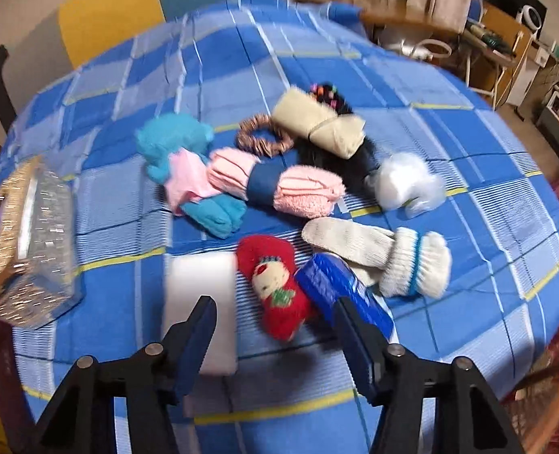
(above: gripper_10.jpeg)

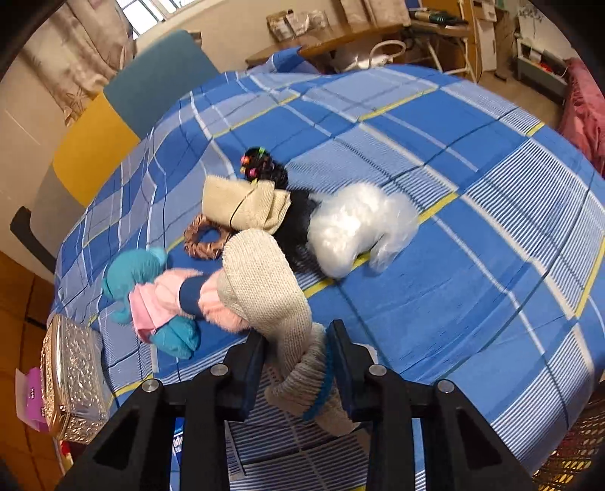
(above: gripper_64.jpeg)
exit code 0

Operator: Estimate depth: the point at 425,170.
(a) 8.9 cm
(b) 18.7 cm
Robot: (b) 18.7 cm
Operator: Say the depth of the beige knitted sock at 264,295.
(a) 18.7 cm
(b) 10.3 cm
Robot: (b) 10.3 cm
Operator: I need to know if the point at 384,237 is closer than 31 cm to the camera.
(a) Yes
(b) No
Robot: (a) Yes
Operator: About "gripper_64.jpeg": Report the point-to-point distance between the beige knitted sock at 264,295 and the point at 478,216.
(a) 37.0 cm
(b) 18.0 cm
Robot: (b) 18.0 cm
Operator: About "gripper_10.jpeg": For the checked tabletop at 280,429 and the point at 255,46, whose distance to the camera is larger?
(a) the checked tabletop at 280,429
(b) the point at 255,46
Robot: (b) the point at 255,46
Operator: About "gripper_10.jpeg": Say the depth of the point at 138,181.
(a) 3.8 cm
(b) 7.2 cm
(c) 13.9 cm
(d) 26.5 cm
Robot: (d) 26.5 cm
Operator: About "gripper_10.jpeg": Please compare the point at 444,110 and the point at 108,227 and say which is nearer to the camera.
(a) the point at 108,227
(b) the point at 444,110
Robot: (a) the point at 108,227
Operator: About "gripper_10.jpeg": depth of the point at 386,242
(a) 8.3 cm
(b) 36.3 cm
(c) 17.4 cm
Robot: (c) 17.4 cm
